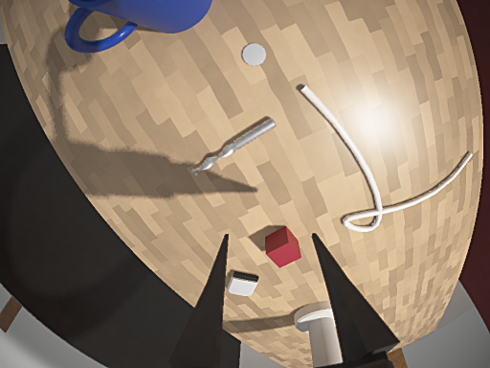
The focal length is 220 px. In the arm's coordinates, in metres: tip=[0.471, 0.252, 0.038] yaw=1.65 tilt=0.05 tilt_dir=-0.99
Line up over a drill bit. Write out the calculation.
Drill bit: pixel (237, 144)
Going straight down, the gripper lands at: (267, 193)
Offset right in the image ≈ -0.030 m
Offset up in the image ≈ 0.054 m
Image right, in the arm's axes = (cos(yaw), sin(yaw)) = (cos(1.65), sin(1.65)) = (-0.079, 0.997)
Image up, in the arm's axes = (-sin(yaw), cos(yaw)) = (-0.997, -0.079)
Move = offset right · image right + offset up · image up = -0.030 · (-0.079, 0.997) + 0.054 · (-0.997, -0.079) = (-0.051, -0.034) m
New position = tip + move = (0.471, 0.252) + (-0.051, -0.034) = (0.420, 0.218) m
Distance to move = √((-0.051)² + (-0.034)²) = 0.061 m
Lined up already (within 0.02 m)? 0.061 ≥ 0.02, so no
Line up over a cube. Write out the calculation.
Cube: pixel (282, 247)
Going straight down, the gripper lands at: (267, 193)
Offset right in the image ≈ 0.017 m
Offset up in the image ≈ -0.048 m
Image right, in the arm's axes = (cos(yaw), sin(yaw)) = (cos(1.65), sin(1.65)) = (-0.079, 0.997)
Image up, in the arm's axes = (-sin(yaw), cos(yaw)) = (-0.997, -0.079)
Move = offset right · image right + offset up · image up = 0.017 · (-0.079, 0.997) + (-0.048) · (-0.997, -0.079) = (0.047, 0.021) m
New position = tip + move = (0.471, 0.252) + (0.047, 0.021) = (0.518, 0.273) m
Distance to move = √(0.047² + 0.021²) = 0.051 m
Lined up already (within 0.02 m)? 0.051 ≥ 0.02, so no
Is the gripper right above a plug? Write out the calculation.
Plug: pixel (242, 284)
Going straight down, the gripper lands at: (267, 193)
Offset right in the image ≈ -0.025 m
Offset up in the image ≈ -0.134 m
Image right, in the arm's axes = (cos(yaw), sin(yaw)) = (cos(1.65), sin(1.65)) = (-0.079, 0.997)
Image up, in the arm's axes = (-sin(yaw), cos(yaw)) = (-0.997, -0.079)
Move = offset right · image right + offset up · image up = -0.025 · (-0.079, 0.997) + (-0.134) · (-0.997, -0.079) = (0.136, -0.014) m
New position = tip + move = (0.471, 0.252) + (0.136, -0.014) = (0.607, 0.238) m
Distance to move = √(0.136² + (-0.014)²) = 0.137 m
Lined up (within 0.02 m)? 0.137 ≥ 0.02, so no
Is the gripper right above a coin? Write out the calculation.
Coin: pixel (254, 54)
Going straight down, the gripper lands at: (267, 193)
Offset right in the image ≈ -0.017 m
Offset up in the image ≈ 0.131 m
Image right, in the arm's axes = (cos(yaw), sin(yaw)) = (cos(1.65), sin(1.65)) = (-0.079, 0.997)
Image up, in the arm's axes = (-sin(yaw), cos(yaw)) = (-0.997, -0.079)
Move = offset right · image right + offset up · image up = -0.017 · (-0.079, 0.997) + 0.131 · (-0.997, -0.079) = (-0.129, -0.027) m
New position = tip + move = (0.471, 0.252) + (-0.129, -0.027) = (0.342, 0.225) m
Distance to move = √((-0.129)² + (-0.027)²) = 0.132 m
Lined up (within 0.02 m)? 0.132 ≥ 0.02, so no
